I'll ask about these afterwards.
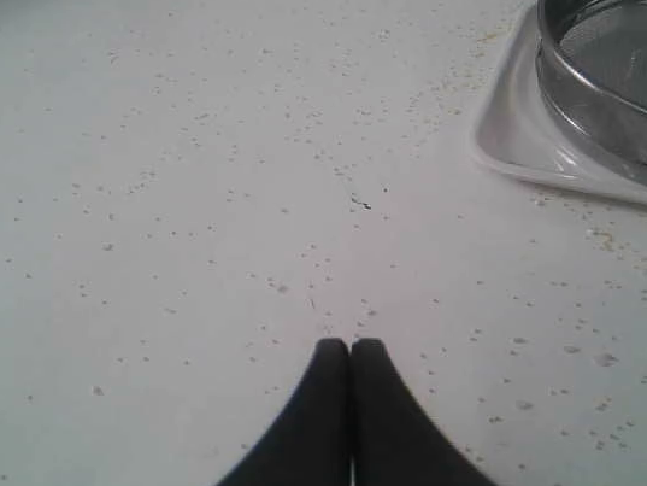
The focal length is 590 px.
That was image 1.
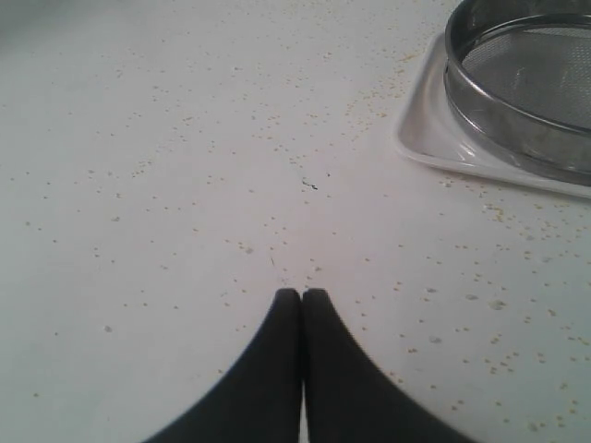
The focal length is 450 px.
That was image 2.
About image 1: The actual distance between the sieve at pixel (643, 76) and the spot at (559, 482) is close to 25 cm.
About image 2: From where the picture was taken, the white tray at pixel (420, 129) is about 35 cm away.
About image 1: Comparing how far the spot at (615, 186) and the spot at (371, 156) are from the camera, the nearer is the spot at (615, 186).
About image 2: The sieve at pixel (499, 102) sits 29 cm from the camera.
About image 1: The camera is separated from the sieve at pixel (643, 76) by 34 cm.
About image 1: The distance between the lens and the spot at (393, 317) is 27 cm.
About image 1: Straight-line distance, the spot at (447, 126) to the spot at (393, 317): 14 cm.
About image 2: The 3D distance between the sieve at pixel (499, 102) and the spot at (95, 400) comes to 29 cm.
